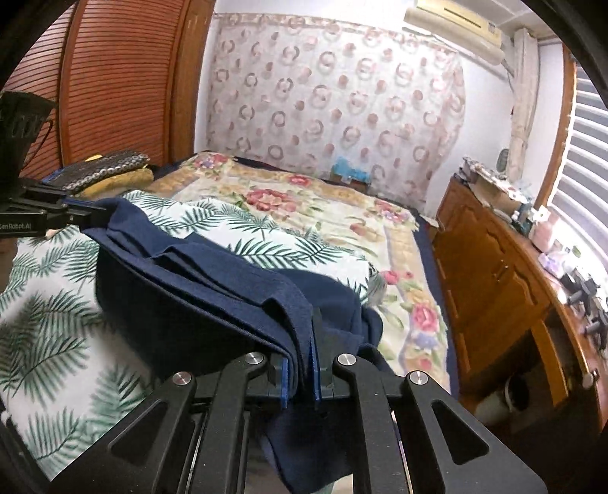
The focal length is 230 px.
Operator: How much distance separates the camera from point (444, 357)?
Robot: It's roughly 529 mm from the lens.
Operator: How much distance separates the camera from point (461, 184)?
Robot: It's roughly 1485 mm from the lens.
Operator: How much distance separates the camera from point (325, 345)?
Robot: It's roughly 93 mm from the lens.
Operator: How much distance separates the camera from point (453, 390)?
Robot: It's roughly 440 mm from the lens.
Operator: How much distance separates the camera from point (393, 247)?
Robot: It's roughly 956 mm from the lens.
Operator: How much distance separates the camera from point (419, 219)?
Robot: It's roughly 1263 mm from the lens.
